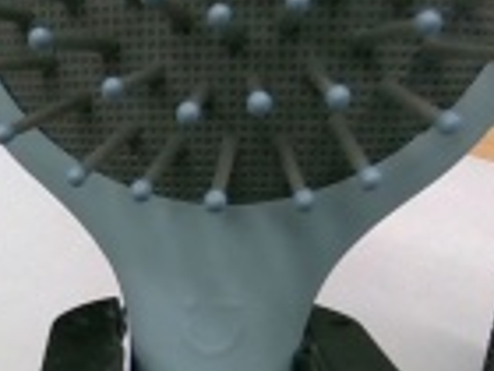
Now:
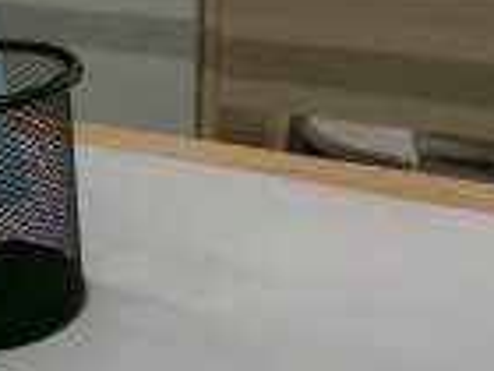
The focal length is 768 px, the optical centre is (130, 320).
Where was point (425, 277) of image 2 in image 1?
out of view
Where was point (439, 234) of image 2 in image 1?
out of view
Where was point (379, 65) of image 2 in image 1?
out of view
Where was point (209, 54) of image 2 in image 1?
out of view
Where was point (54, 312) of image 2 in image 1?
out of view
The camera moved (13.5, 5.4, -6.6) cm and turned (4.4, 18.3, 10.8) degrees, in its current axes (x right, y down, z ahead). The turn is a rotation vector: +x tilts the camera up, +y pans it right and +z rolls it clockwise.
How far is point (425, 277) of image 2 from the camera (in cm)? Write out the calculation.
Same point in image 1: out of view, so can't triangulate
Depth ~ 34.2 cm
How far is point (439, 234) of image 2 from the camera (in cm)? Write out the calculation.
Same point in image 1: out of view, so can't triangulate
Depth ~ 37.8 cm
